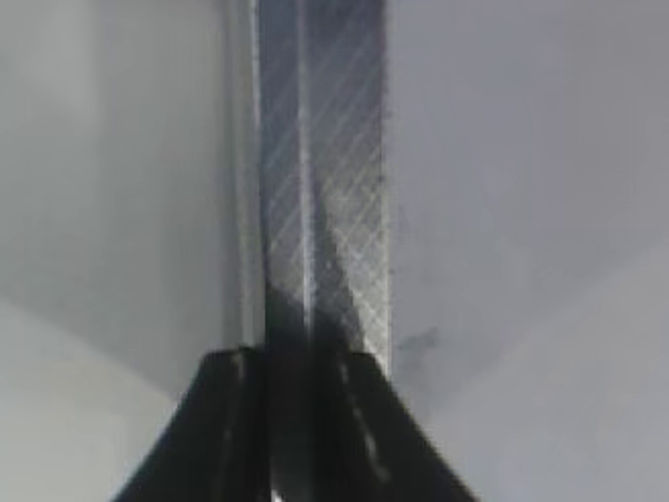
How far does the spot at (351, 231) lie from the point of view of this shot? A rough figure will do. 5 in.
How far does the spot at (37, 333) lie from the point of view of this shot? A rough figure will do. 5 in.
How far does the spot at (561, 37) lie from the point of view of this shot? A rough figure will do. 5 in.
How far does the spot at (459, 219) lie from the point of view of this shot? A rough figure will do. 6 in.
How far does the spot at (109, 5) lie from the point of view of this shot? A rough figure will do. 5 in.
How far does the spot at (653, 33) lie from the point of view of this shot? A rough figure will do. 5 in.
